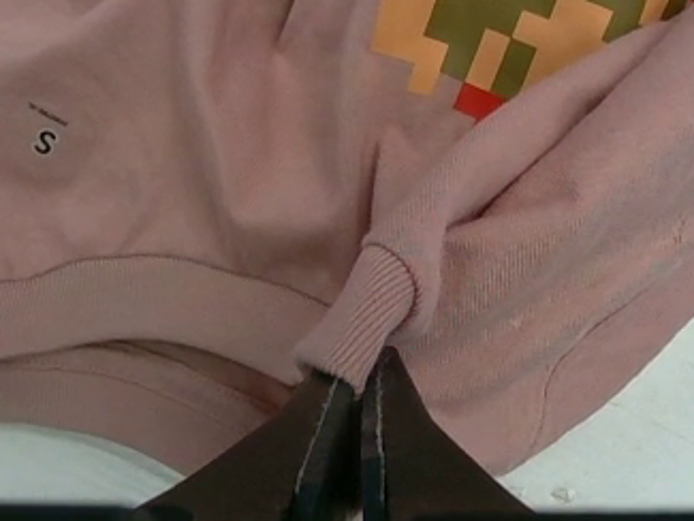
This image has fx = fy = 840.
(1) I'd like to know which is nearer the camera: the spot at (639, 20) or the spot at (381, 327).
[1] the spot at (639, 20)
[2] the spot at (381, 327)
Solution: [2]
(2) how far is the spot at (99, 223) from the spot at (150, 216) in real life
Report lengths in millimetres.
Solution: 15 millimeters
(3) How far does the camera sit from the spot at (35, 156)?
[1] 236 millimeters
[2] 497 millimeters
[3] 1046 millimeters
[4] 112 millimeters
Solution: [1]
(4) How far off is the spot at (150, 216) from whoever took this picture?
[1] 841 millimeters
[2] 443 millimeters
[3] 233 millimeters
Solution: [3]
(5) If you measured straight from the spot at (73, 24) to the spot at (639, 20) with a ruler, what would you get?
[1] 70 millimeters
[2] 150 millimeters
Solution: [2]
